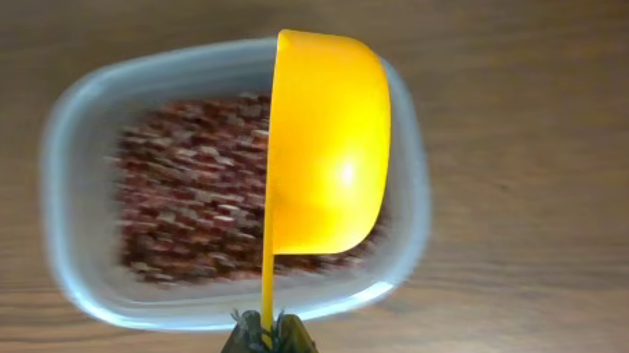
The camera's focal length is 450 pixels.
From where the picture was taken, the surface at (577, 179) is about 27 cm away.
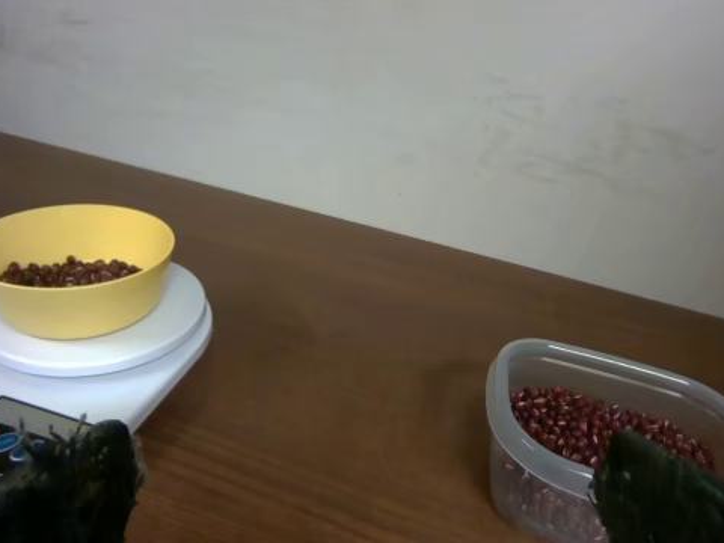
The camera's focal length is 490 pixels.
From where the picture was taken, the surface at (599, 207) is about 56 cm away.
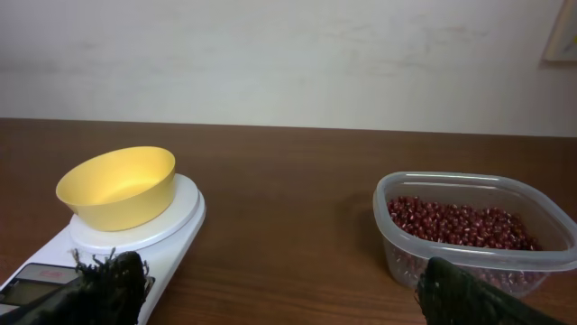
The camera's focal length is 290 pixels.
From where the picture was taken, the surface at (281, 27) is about 54 cm away.
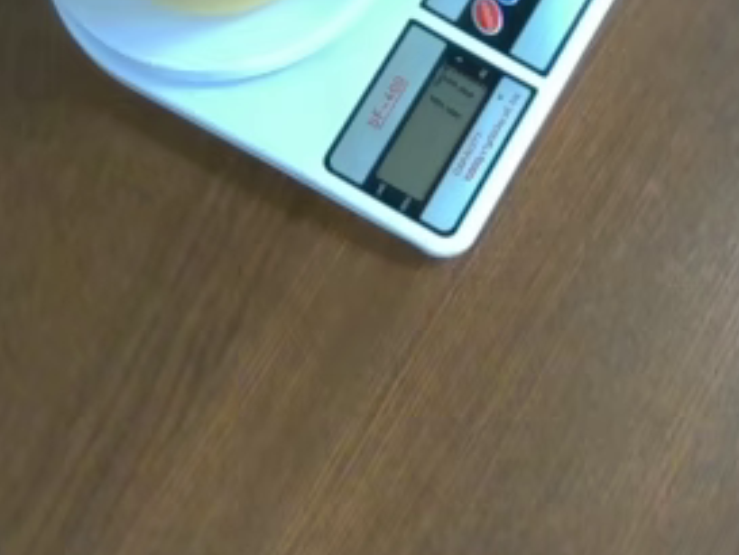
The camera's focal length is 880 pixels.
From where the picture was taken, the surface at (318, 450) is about 33 cm away.
